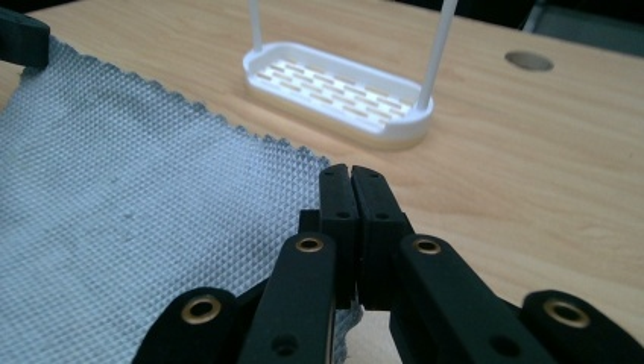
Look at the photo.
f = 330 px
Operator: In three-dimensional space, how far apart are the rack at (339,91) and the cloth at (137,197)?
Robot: It comes to 17.4 cm.
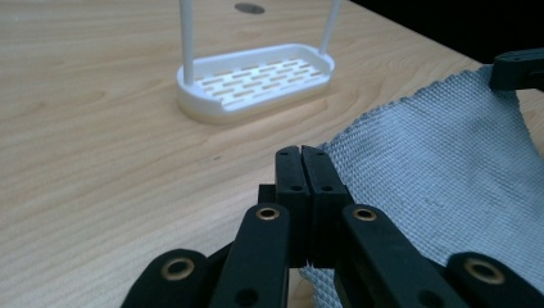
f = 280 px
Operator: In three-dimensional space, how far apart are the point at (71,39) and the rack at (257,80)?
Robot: It comes to 20.7 cm.
